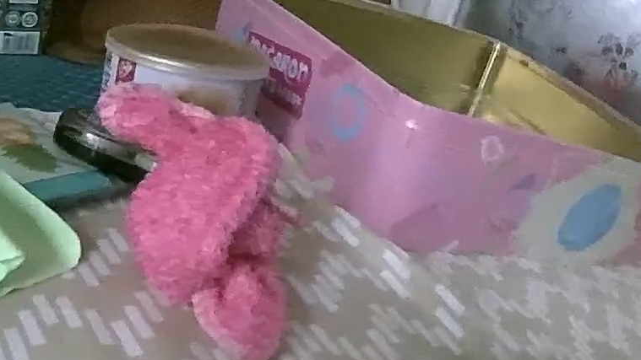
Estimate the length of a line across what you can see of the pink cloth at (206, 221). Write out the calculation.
Actual span ≈ 4.9 cm
Edges: (130, 239), (276, 205)
Span in pixels = √((276 - 130)² + (239 - 205)²) = 150 px
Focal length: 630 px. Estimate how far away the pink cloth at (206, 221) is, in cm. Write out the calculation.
Distance from the camera = focal length · actual span / span in pixels = 630 · 4.9 / 150 = 20.6 cm
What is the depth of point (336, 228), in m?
0.29
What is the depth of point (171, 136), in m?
0.21
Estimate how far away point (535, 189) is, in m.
0.30
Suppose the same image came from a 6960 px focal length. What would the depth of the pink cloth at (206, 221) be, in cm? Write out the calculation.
Distance from the camera = focal length · actual span / span in pixels = 6960 · 4.9 / 150 = 227.4 cm
